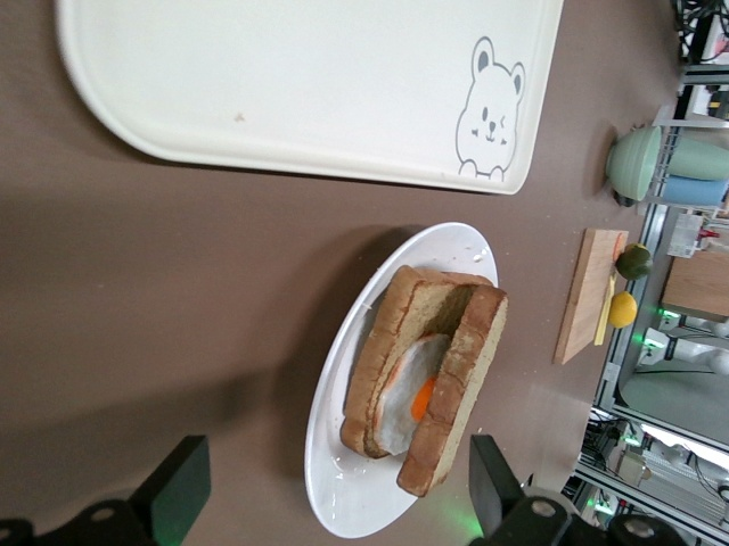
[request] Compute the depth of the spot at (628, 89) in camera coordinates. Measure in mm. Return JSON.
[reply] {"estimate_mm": 725}
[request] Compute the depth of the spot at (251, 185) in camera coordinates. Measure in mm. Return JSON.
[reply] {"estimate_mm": 201}
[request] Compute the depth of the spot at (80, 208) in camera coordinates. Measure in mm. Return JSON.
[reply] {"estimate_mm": 149}
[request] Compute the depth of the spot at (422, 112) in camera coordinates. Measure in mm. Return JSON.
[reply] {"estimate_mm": 284}
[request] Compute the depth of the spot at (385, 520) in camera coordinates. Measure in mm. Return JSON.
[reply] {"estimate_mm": 333}
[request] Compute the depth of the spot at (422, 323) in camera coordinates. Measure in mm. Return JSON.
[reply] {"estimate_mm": 286}
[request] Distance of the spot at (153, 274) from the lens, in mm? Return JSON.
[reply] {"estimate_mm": 174}
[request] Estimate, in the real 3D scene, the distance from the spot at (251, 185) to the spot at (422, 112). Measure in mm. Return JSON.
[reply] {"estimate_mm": 138}
